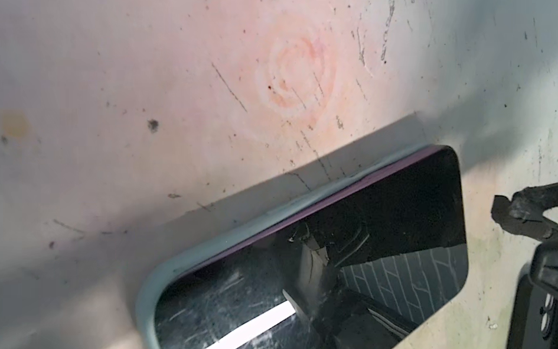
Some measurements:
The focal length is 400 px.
How far is the point at (16, 195) from where the picture was taken?
0.102 m.
distance the point at (72, 192) and the point at (485, 335)
0.249 m.
Say which is nearer to the lens: the point at (542, 338) or the point at (492, 7).
The point at (492, 7).
Range to the point at (41, 290)?
0.105 m.
How much farther into the scene does the point at (270, 120) lie than the point at (72, 192)?
0.033 m.
What's the depth to the point at (485, 335)?
0.243 m.
What is the direct line distance between the point at (41, 290) and the point at (16, 195)?
0.023 m.
Estimate how far the point at (492, 7) lies from the point at (270, 120) in the physical scene.
0.170 m.
